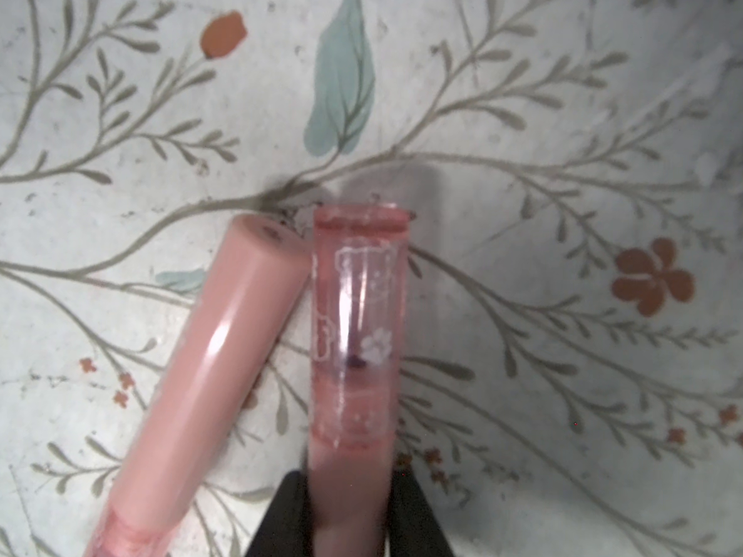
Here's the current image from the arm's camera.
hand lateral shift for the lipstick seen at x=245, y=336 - 21 millimeters left.
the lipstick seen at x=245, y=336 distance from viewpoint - 78 millimeters.
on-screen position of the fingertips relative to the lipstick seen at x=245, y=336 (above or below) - Below.
